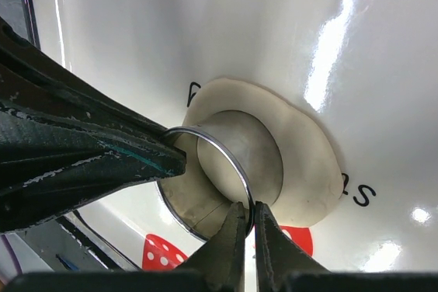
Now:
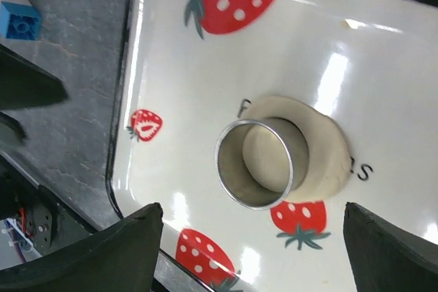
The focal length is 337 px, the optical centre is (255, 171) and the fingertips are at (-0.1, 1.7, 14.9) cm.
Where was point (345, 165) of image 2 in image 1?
[333, 185]
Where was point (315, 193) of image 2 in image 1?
[296, 218]
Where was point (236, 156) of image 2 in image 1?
[190, 163]
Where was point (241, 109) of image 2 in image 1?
[190, 96]
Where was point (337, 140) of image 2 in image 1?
[322, 150]
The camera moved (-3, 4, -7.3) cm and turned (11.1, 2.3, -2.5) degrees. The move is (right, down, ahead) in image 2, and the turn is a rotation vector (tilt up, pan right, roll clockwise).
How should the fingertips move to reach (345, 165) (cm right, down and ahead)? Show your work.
Same point in image 1: (333, 185)
Lens distortion: small
Without the rotation = (333, 185) rotated by (-11.1, -2.3, 2.5) degrees = (319, 255)
Shift in y = 255 - 165 = 90 px
Pixels from centre = 255 - 171 = 84 px
Depth = (focal length × move down - pixels from centre × move ahead) / shift = (337 × 4 - 84 × (-7.3)) / 90 = (1348 - (-613.2)) / 90 = 1961.2 / 90 = 21.8 cm
Right of the camera = (x - centre x) × depth / focal length = (345 - 255) × 21.8 / 337 = 5.8 cm
Down from the camera = (y - centre y) × depth / focal length = (165 - 171) × 21.8 / 337 = -0.4 cm
Offset = (right, down, depth) - fingertips = (5.8, -0.4, 21.8) - (-0.1, 1.7, 14.9) = (5.9, -2.1, 6.9) cm
If I closed now, would that point be between the fingertips? no
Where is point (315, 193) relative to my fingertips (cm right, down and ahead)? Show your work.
Same point in image 1: (296, 218)
Lens distortion: small
Without the rotation = (296, 218) rotated by (-11.1, -2.3, 2.5) degrees = (280, 289)
Shift in y = 289 - 193 = 96 px
Pixels from centre = 289 - 171 = 118 px
Depth = (focal length × move down - pixels from centre × move ahead) / shift = (337 × 4 - 118 × (-7.3)) / 96 = (1348 - (-861.4)) / 96 = 2209.4 / 96 = 23.0 cm
Right of the camera = (x - centre x) × depth / focal length = (315 - 255) × 23.0 / 337 = 4.1 cm
Down from the camera = (y - centre y) × depth / focal length = (193 - 171) × 23.0 / 337 = 1.5 cm
Offset = (right, down, depth) - fingertips = (4.1, 1.5, 23.0) - (-0.1, 1.7, 14.9) = (4.2, -0.2, 8.1) cm
If I closed now, would that point be between the fingertips? no
